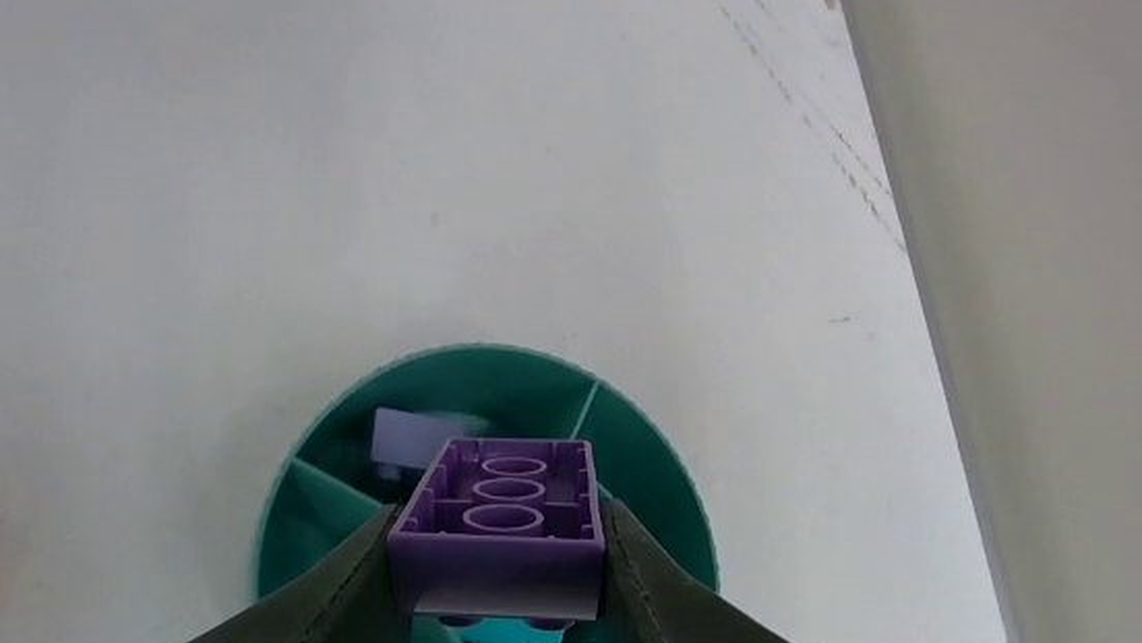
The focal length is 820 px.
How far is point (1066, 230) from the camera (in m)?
0.440
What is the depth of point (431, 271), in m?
0.369
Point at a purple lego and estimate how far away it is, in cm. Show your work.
Position in the image: (499, 532)
Endpoints: (394, 525), (601, 531)
Size in the image = sqrt((601 - 394)**2 + (531 - 525)**2) = 207 px
Physical size ~ 3.3 cm
Depth = focal length * physical size / size in the image = 820 * 3.3 / 207 = 13.1 cm
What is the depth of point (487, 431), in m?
0.312
